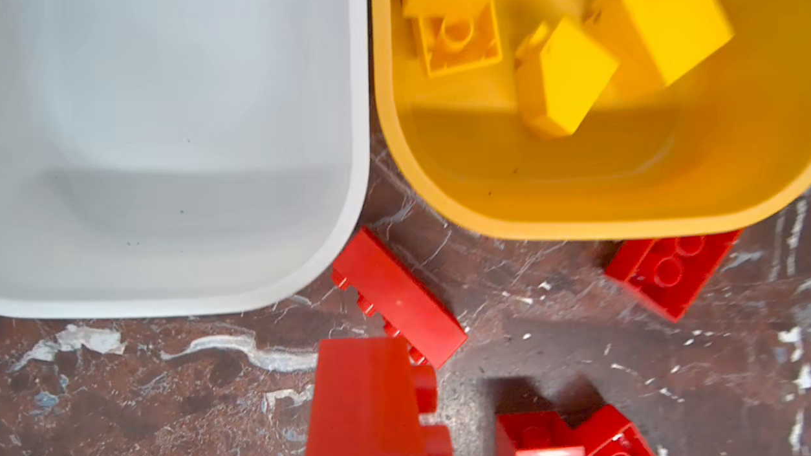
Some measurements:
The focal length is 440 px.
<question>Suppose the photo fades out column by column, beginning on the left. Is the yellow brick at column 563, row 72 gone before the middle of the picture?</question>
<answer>No.</answer>
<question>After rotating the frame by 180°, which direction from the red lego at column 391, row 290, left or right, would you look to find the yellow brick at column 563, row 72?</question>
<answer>Left.</answer>
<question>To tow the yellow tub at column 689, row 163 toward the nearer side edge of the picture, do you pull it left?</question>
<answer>No.</answer>
